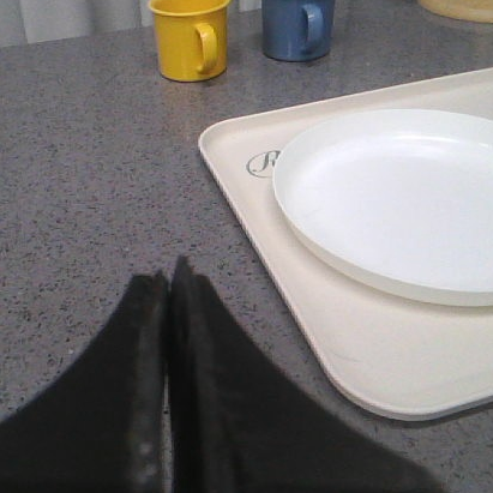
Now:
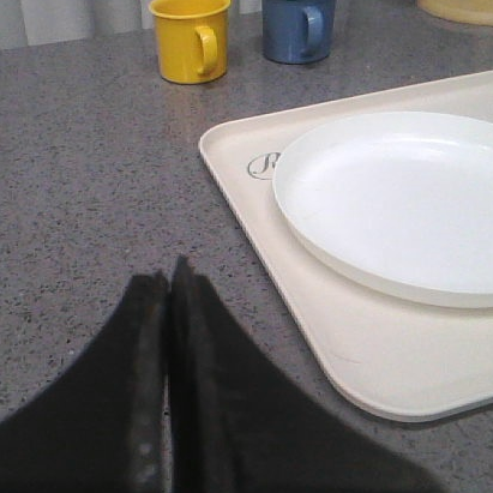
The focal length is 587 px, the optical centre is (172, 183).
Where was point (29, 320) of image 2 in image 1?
[28, 319]
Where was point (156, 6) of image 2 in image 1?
[155, 3]
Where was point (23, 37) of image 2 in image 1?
[22, 35]
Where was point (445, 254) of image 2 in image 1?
[446, 252]
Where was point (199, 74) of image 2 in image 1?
[199, 72]
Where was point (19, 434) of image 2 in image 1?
on the gripper
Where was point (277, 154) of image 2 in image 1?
[277, 152]
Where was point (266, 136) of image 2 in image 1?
[266, 133]
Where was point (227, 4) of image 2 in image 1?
[226, 1]
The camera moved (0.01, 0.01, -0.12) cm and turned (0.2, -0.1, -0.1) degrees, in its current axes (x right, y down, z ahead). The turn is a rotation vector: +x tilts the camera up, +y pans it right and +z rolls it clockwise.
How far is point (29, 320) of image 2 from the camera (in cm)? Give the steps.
In image 1: (28, 319)
Lens distortion: small
Corrected for the turn = (28, 319) rotated by (-0.2, 0.1, 0.1) degrees = (29, 321)
Disparity in y = 321 - 320 = 1 px, too small to triangulate
Depth ≈ 32.0 cm
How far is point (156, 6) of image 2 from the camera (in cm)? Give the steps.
In image 1: (155, 3)
Lens distortion: small
Corrected for the turn = (155, 3) rotated by (-0.2, 0.1, 0.1) degrees = (156, 5)
Disparity in y = 5 - 6 = -1 px, too small to triangulate
Depth ≈ 56.3 cm
